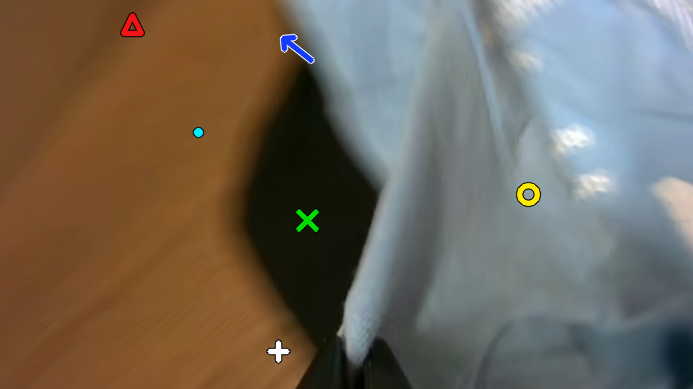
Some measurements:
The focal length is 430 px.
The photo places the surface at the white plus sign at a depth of 22.4 cm.
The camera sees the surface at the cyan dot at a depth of 27.1 cm.
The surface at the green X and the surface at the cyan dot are 10.0 cm apart.
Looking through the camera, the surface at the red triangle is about 31.4 cm away.
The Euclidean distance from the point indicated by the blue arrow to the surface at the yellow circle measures 16.7 cm.
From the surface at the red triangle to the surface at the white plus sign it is 25.6 cm.
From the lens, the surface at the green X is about 22.7 cm away.
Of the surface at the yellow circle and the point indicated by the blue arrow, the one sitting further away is the point indicated by the blue arrow.
